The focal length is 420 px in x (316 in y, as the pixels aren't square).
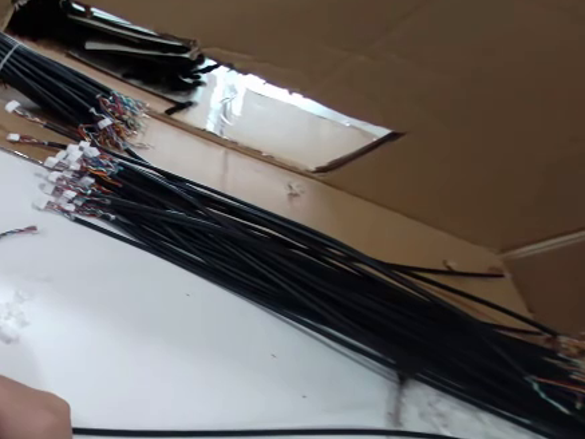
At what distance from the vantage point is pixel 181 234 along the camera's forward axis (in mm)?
394

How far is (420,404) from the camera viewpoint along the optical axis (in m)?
0.450

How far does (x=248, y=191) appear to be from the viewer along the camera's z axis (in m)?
0.539

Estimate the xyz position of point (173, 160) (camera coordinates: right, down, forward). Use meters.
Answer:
(-0.085, -0.087, 0.504)

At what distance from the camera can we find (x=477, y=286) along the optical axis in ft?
2.112

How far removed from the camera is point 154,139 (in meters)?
0.511

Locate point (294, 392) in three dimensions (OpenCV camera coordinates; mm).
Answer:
(18, 163, 381)

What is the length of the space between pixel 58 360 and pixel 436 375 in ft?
1.003

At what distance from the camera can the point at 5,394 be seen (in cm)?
14.9

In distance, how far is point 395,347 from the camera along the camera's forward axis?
46.1cm

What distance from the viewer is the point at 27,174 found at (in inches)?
13.47

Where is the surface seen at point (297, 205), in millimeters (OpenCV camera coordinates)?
(18, -21, 569)

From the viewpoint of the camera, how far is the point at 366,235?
0.601 metres
